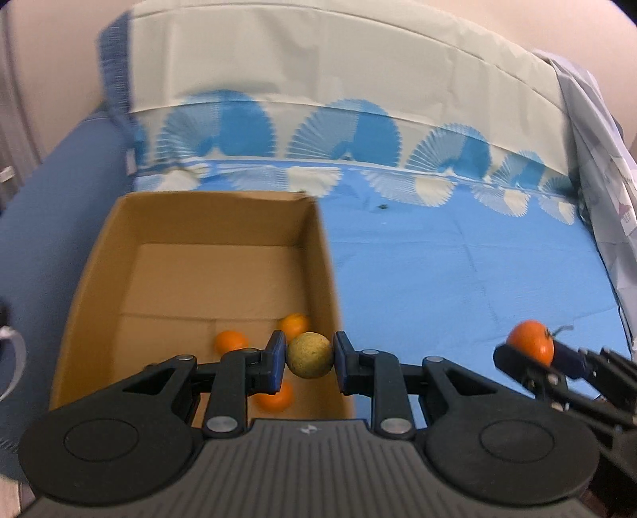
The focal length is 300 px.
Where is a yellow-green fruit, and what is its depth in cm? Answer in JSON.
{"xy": [308, 353], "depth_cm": 12.9}
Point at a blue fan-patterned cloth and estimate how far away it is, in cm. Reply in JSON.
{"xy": [452, 243], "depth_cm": 55.4}
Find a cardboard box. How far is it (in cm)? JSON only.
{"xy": [180, 268], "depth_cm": 40.8}
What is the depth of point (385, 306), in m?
0.45
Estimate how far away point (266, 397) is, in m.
0.29
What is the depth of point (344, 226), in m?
0.54
